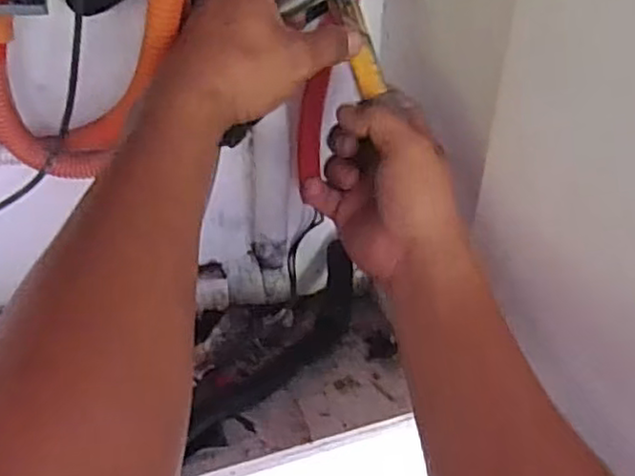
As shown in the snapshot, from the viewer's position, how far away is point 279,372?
603mm

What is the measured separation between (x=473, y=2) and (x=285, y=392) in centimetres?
35.0

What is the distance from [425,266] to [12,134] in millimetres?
290

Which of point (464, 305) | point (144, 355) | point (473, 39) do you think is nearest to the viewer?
point (144, 355)

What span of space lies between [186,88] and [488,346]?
0.729ft

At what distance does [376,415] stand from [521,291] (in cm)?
19.5

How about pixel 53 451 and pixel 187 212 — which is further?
pixel 187 212

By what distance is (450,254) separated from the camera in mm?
405

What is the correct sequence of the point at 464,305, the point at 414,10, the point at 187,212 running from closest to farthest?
the point at 187,212 < the point at 464,305 < the point at 414,10

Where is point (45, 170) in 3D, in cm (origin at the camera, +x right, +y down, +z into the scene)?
(-18.9, -4.8, 47.1)

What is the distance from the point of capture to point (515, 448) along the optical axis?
0.35m

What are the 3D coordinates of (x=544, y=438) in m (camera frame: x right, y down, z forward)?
(0.118, 0.104, 0.348)

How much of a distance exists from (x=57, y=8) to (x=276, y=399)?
35.0 centimetres

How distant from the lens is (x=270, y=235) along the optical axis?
0.61 metres

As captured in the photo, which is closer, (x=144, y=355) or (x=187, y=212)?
(x=144, y=355)

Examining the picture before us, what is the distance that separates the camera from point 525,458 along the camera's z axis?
13.51 inches

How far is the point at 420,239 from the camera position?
1.344 ft

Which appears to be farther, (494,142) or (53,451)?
(494,142)

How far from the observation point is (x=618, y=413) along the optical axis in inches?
15.27

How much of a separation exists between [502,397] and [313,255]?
32.6 centimetres

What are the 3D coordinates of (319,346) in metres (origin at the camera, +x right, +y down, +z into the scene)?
(0.003, 0.102, 0.631)

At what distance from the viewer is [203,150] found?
367 mm

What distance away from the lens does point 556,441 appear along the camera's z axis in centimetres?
34.8
